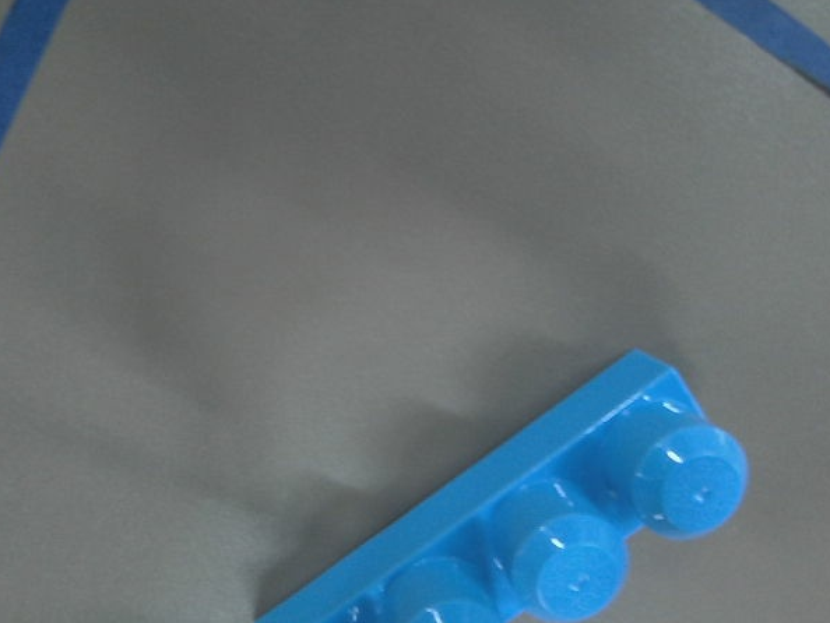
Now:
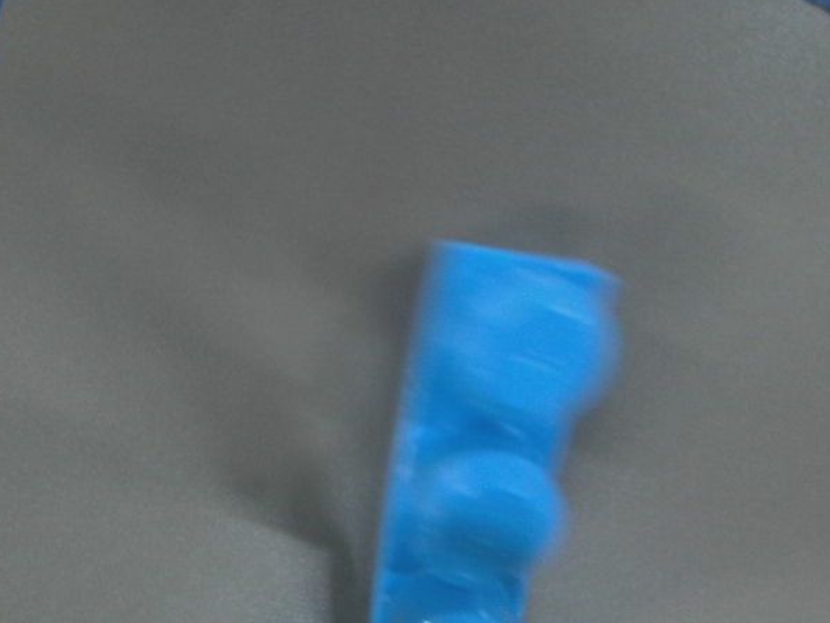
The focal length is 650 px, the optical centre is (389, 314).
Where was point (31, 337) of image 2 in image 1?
[58, 303]
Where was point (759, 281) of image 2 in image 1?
[716, 296]
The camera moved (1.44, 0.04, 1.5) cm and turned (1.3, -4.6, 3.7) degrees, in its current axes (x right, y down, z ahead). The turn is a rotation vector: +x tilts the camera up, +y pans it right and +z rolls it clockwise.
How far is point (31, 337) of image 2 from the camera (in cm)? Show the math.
Match in image 1: (58, 303)
Lens distortion: small
Corrected for the turn = (58, 303) rotated by (-1.3, 4.6, -3.7) degrees = (122, 337)
Shift in x = 122 − 31 = 91 px
Pixels from centre = 122 − 389 = -267 px
Depth = (focal length × move right − pixels from centre × move ahead) ÷ shift = (650 × 1.44 − (-267) × 1.5) ÷ 91 = (936 − (-400.5)) ÷ 91 = 1336.5 ÷ 91 = 14.7 cm
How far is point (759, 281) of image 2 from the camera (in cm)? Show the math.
Match in image 1: (716, 296)
Lens distortion: small
Corrected for the turn = (716, 296) rotated by (-1.3, 4.6, -3.7) degrees = (782, 287)
Shift in x = 782 − 759 = 23 px
Pixels from centre = 782 − 389 = 393 px
Depth = (focal length × move right − pixels from centre × move ahead) ÷ shift = (650 × 1.44 − 393 × 1.5) ÷ 23 = (936 − 589.5) ÷ 23 = 346.5 ÷ 23 = 15.1 cm
